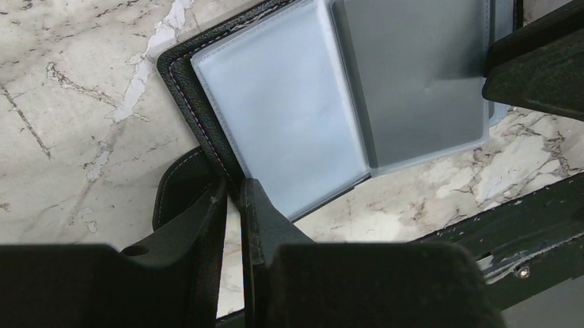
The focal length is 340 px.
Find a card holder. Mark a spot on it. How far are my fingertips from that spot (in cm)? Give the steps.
Where the fingertips would meet: pixel (235, 185), depth ≈ 14.9 cm
Card holder: pixel (326, 86), depth ≈ 14.9 cm
Ahead = object depth - fingertip depth = 14.9 - 14.9 = 0.0 cm
Right of the fingertips ≈ 4.0 cm
Down from the fingertips ≈ -4.3 cm
Straight-line distance = √(ahead² + right² + down²) = √(0.0² + 4.0² + (-4.3)²) = 5.9 cm
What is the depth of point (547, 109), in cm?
12.2
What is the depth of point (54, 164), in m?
0.13
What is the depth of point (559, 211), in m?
0.26
